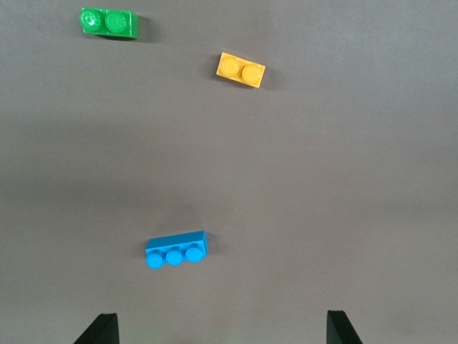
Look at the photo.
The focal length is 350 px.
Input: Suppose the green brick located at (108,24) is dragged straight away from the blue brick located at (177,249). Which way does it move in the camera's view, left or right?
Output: left
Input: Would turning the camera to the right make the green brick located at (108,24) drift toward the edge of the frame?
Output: yes
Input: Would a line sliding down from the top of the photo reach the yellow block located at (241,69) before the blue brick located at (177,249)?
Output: yes
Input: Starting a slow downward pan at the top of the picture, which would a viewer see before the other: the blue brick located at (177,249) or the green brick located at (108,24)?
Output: the green brick
